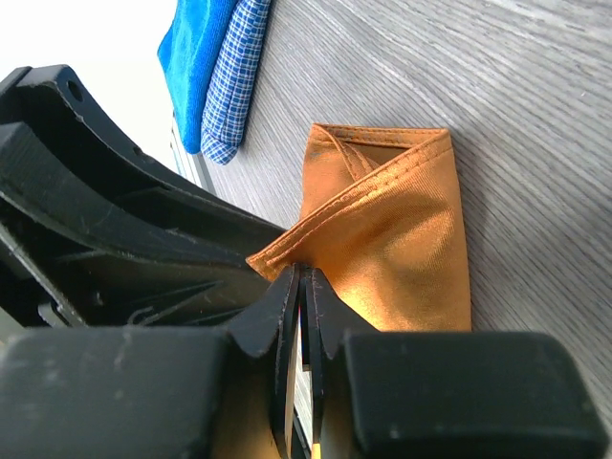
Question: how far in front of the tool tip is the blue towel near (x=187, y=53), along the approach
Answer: 23.1 cm

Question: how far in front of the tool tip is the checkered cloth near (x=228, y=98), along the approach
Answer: 17.8 cm

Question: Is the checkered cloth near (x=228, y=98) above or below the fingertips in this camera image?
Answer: above

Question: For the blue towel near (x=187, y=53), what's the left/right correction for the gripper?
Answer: 9.9 cm left

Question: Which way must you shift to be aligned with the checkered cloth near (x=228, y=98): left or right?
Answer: left

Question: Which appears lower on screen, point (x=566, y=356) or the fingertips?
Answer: point (x=566, y=356)

